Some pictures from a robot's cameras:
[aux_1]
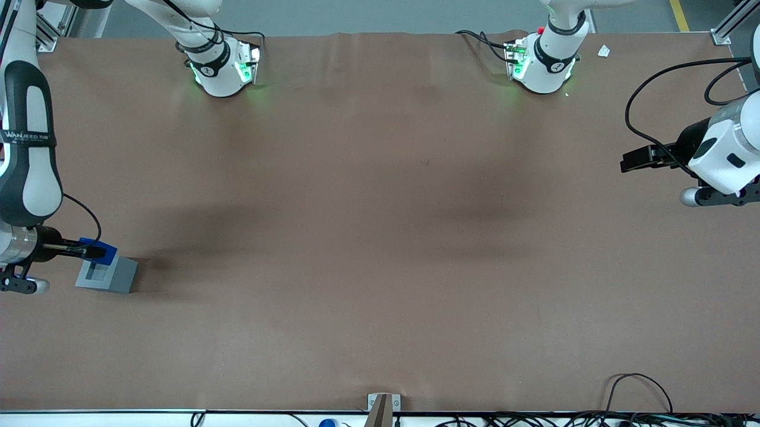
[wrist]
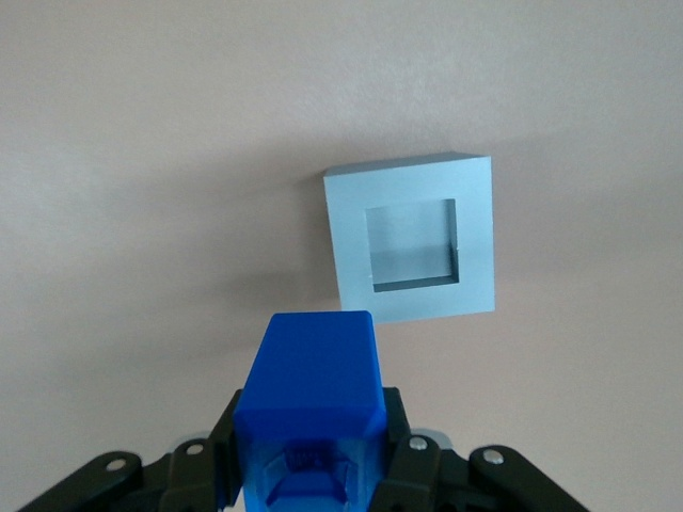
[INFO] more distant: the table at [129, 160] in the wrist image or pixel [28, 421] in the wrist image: Pixel [28, 421] in the wrist image.
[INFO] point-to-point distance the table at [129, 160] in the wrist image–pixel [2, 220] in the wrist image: 0.11 meters.
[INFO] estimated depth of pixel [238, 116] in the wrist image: 0.29 meters.
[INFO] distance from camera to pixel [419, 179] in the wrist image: 0.22 meters.
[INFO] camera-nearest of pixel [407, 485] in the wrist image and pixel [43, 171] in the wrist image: Pixel [407, 485] in the wrist image.
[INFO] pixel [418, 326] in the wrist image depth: 0.33 meters.
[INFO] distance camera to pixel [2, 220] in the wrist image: 0.31 meters.
